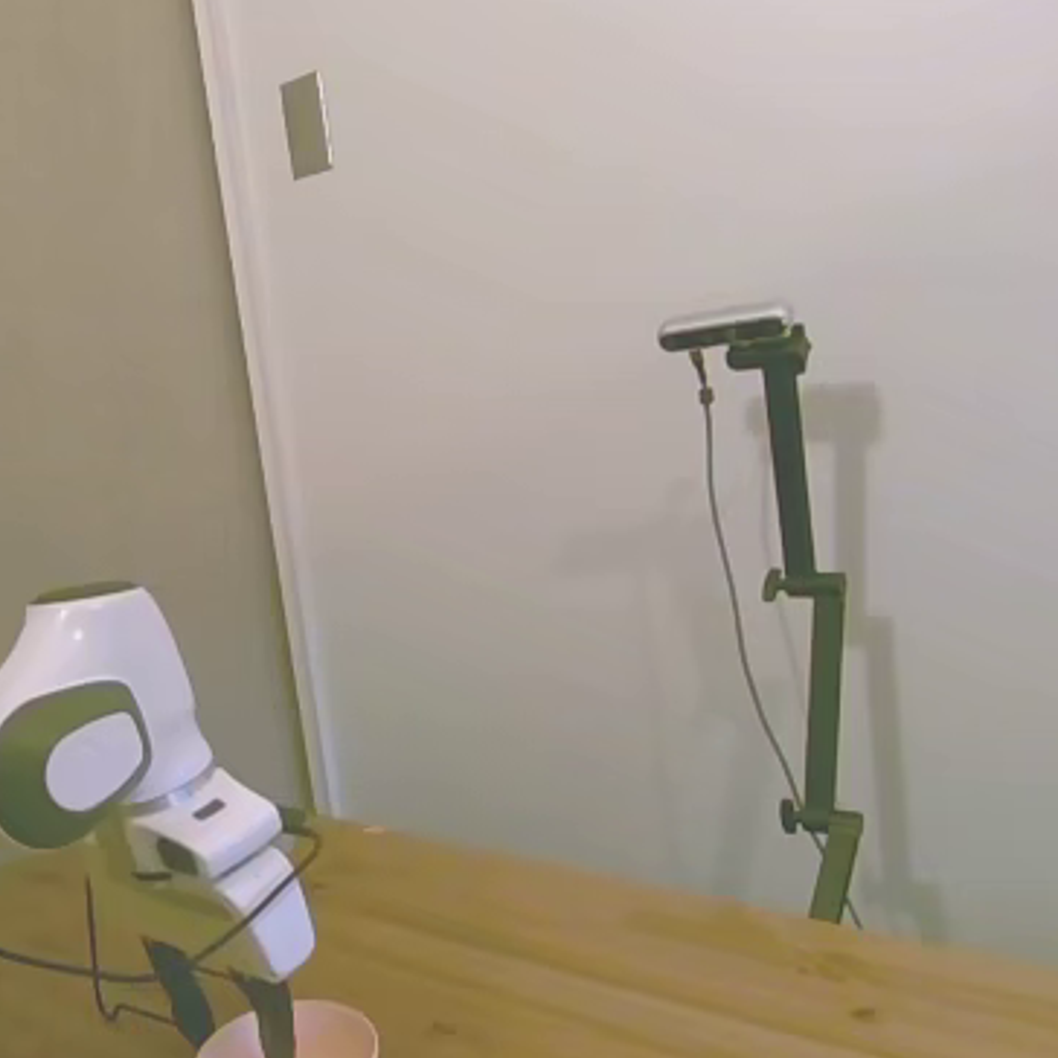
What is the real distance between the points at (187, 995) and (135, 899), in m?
0.087
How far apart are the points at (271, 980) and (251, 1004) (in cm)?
2.3
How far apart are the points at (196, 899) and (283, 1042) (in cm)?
11.9
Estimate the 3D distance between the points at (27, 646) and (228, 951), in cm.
23.1
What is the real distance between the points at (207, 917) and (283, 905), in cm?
6.0
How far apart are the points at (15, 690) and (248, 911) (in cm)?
18.8
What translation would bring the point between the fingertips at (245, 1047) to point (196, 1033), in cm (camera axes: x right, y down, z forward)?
-3.8, -0.4, 2.0
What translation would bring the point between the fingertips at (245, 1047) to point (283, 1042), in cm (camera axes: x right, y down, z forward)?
3.0, -1.8, -4.3
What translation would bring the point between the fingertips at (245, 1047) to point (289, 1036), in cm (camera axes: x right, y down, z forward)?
3.3, -2.1, -3.9
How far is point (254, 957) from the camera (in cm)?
70.4
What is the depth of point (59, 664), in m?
0.648
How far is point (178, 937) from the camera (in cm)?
76.3
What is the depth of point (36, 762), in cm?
60.7
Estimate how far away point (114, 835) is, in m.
0.712
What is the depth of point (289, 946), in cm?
69.7
